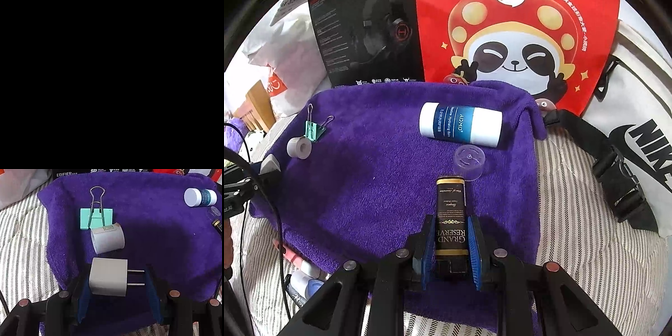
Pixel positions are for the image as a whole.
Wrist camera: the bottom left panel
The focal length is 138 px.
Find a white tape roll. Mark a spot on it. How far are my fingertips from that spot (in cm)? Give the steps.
Where the fingertips would meet: at (118, 268), depth: about 13.1 cm
White tape roll: at (108, 238), depth: about 14.1 cm
Ahead = object depth - fingertip depth = 14.1 - 13.1 = 1.0 cm
Right of the fingertips: about -1.0 cm
Down from the fingertips: about -2.9 cm
Straight-line distance = sqrt(ahead^2 + right^2 + down^2) = sqrt(1.0^2 + (-1.0)^2 + (-2.9)^2) = 3.2 cm
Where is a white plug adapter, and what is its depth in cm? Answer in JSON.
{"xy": [108, 276], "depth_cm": 9.9}
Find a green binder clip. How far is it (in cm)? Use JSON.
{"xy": [96, 217], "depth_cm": 17.0}
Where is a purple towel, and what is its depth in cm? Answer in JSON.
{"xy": [165, 222], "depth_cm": 20.4}
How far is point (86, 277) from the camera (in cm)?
9.7
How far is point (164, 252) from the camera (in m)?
0.171
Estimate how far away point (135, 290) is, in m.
0.136
